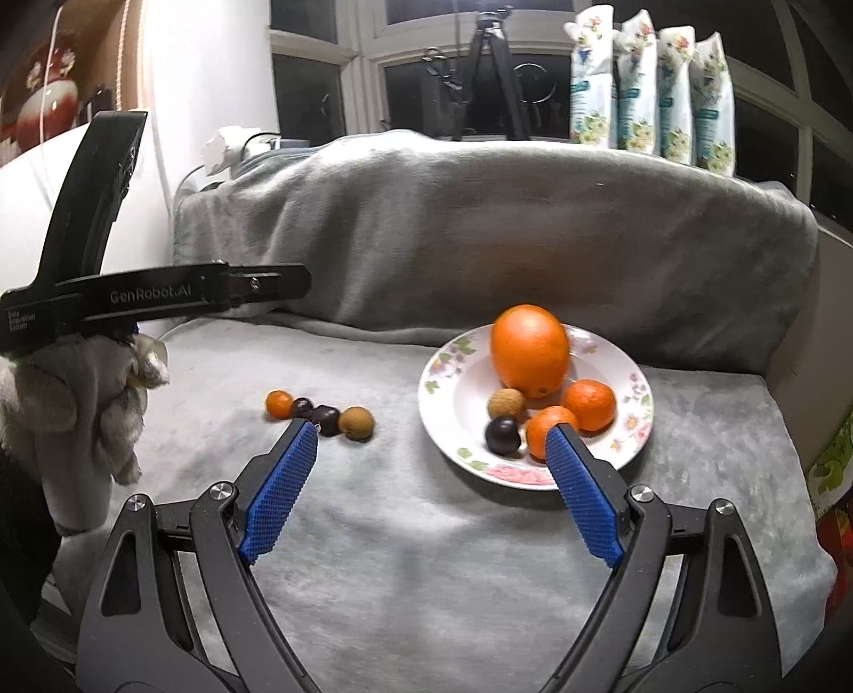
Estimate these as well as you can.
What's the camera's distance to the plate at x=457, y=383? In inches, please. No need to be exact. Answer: 10
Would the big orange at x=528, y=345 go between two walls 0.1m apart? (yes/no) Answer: Yes.
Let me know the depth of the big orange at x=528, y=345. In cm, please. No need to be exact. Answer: 23
